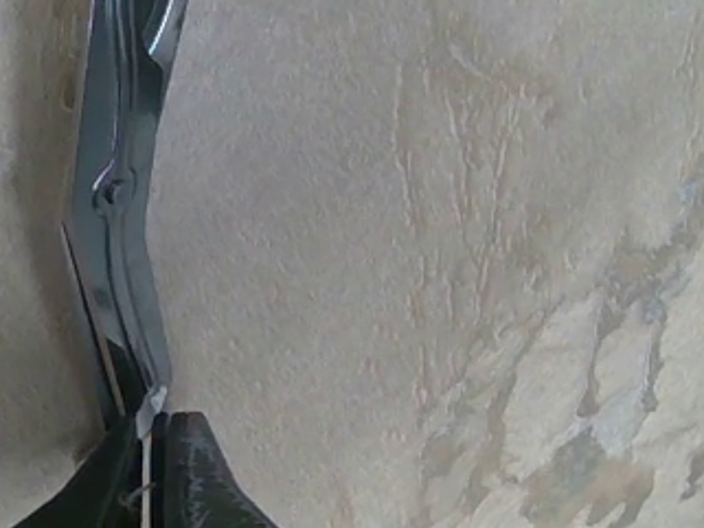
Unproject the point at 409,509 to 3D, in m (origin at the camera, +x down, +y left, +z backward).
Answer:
(0.051, -0.011, -0.200)

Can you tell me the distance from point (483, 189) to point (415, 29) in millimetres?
35

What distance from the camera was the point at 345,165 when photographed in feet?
0.503

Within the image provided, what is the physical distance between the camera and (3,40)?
115 millimetres

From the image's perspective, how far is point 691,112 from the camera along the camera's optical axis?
0.196m

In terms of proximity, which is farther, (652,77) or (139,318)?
(652,77)

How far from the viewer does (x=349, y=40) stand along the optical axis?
0.472ft

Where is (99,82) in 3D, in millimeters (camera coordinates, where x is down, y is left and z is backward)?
(-24, 33, -120)

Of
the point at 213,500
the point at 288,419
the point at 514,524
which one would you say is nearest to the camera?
the point at 213,500

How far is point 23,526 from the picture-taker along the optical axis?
0.309 ft

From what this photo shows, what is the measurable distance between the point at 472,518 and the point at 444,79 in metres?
0.103

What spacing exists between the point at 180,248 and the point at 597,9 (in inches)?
3.30

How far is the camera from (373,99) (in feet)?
0.495

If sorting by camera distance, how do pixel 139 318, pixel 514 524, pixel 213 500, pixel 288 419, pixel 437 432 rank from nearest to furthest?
pixel 213 500
pixel 139 318
pixel 288 419
pixel 437 432
pixel 514 524

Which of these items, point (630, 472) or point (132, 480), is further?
point (630, 472)

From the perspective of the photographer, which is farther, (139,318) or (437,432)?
(437,432)

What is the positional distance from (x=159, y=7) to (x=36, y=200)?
0.102ft

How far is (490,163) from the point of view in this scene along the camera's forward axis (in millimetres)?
171

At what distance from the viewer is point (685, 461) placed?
253 millimetres

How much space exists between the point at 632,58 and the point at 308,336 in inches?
3.07

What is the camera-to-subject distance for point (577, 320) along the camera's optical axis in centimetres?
20.4

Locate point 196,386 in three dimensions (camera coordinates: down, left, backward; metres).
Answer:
(0.020, 0.026, -0.154)
